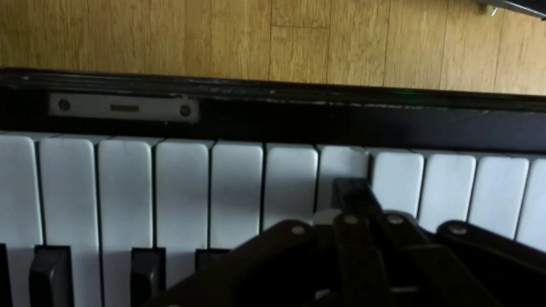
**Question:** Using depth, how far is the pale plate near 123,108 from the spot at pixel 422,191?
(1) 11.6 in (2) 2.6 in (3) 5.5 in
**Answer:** 3

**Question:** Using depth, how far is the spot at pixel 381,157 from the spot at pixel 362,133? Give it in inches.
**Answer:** 0.8 in

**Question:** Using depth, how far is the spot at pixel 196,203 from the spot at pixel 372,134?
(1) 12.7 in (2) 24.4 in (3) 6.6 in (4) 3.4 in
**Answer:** 4

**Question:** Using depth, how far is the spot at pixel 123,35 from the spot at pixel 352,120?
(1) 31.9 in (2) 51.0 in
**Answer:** 1

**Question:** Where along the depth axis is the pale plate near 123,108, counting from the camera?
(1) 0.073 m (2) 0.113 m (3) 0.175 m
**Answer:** 3

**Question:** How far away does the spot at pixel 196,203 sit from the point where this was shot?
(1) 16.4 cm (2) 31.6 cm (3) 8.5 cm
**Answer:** 1

